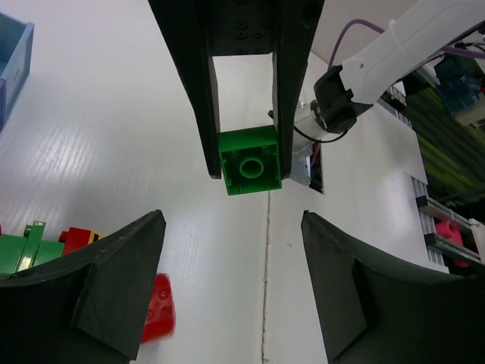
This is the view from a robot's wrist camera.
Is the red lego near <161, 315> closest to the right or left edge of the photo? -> left
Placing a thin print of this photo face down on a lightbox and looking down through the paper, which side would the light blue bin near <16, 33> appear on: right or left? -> right
